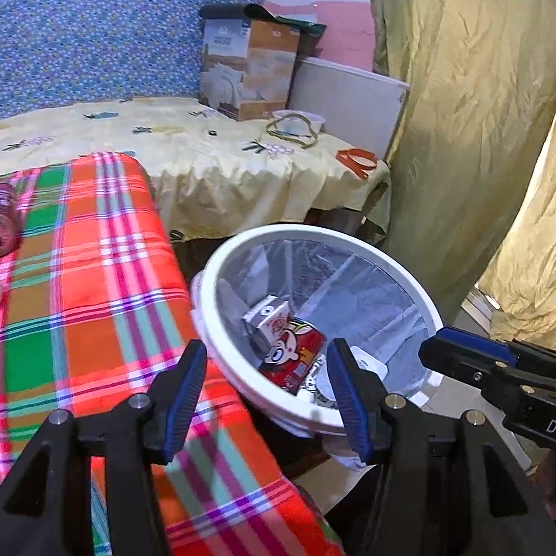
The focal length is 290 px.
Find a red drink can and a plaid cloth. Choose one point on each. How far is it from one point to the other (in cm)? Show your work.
Red drink can: pixel (288, 359), depth ≈ 30.6 cm
Plaid cloth: pixel (92, 315), depth ≈ 18.4 cm
Difference across the image ≈ 16.7 cm
Depth difference = 30.6 − 18.4 = 12.2 cm
Straight-line distance = √(difference across the image² + depth difference²) = √(16.7² + 12.2²) = 20.7 cm
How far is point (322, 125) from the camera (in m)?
1.189
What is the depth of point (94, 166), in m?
0.369
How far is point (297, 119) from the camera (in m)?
1.052
